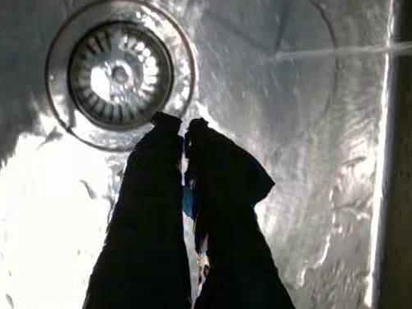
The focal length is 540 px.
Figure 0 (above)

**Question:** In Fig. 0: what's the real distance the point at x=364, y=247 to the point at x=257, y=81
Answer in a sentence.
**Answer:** The distance is about 19.2 centimeters.

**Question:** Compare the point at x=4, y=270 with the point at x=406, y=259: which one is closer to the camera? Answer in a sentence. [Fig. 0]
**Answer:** The point at x=4, y=270 is closer to the camera.

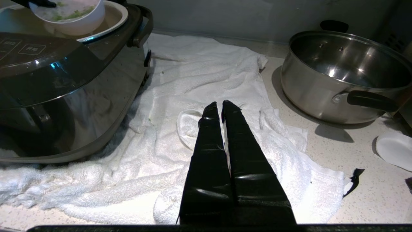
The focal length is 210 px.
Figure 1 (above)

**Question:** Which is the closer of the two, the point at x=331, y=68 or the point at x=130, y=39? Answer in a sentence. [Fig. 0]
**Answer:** The point at x=130, y=39 is nearer.

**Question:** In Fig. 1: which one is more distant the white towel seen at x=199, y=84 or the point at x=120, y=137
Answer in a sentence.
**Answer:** That would be the white towel seen at x=199, y=84.

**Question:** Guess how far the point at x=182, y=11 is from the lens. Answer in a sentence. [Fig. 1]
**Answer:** It's 61.8 centimeters away.

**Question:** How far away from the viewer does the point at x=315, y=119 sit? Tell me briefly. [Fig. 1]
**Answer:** Estimated at 41.8 centimeters.

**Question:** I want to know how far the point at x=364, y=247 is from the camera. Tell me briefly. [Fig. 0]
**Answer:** Close to 52.4 centimeters.

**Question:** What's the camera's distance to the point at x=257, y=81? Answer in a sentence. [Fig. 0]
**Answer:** Its depth is about 46.0 centimeters.

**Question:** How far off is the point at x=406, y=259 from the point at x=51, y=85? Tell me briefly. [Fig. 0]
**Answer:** ~33.7 centimeters

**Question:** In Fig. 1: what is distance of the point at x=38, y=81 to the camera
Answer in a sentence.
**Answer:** The point at x=38, y=81 sits about 19.7 centimeters away.

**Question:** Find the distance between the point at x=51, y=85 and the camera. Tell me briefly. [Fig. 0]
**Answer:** Maybe 40.3 centimeters.

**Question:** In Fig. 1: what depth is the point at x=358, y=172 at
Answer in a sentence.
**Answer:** It's 34.1 centimeters away.

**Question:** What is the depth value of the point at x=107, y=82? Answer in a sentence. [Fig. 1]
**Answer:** The depth is 26.5 centimeters.

